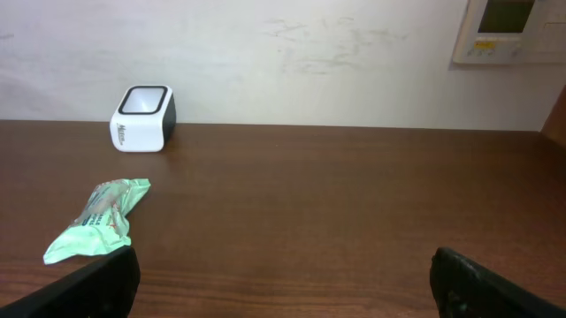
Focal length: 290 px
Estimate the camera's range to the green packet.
It's roughly 29.5 centimetres from the lens.

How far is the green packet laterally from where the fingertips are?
Around 19.3 centimetres to the left.

